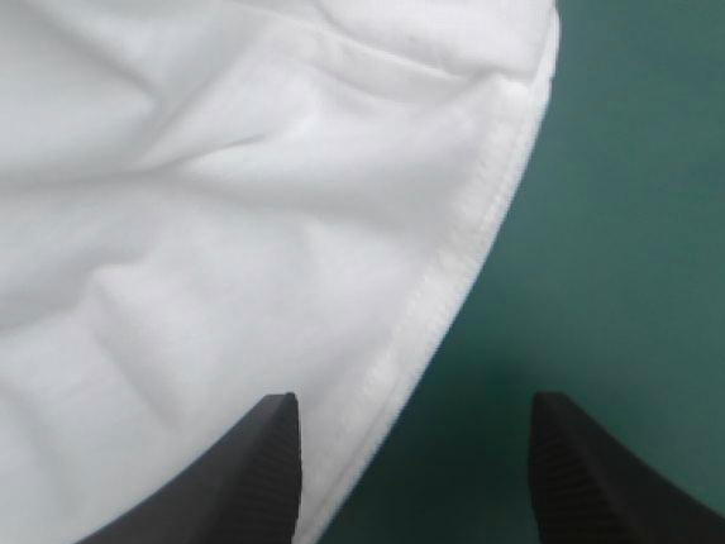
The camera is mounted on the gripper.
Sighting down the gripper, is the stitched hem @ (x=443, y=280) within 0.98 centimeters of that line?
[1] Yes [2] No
[2]
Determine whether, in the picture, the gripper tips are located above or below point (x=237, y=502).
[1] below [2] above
[2]
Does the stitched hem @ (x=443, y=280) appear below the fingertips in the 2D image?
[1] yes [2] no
[2]
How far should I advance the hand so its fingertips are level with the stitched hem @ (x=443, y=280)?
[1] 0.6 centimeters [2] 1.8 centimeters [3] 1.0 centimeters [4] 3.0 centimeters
[4]
